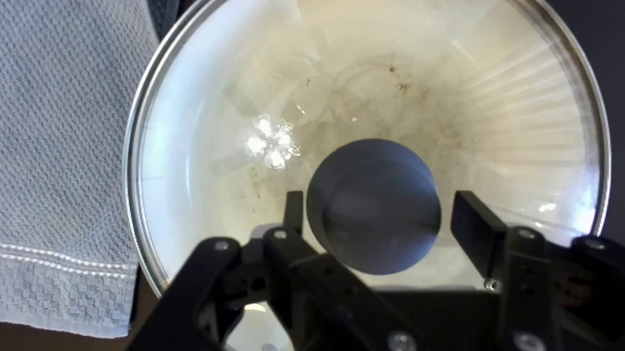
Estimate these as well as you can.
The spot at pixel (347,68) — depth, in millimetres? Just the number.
247

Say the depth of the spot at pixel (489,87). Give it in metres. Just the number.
0.234

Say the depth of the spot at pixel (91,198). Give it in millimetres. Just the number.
271

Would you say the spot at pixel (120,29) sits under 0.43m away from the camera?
Yes

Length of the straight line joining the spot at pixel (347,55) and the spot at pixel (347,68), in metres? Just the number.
0.009

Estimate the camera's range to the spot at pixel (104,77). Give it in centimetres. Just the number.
25.6

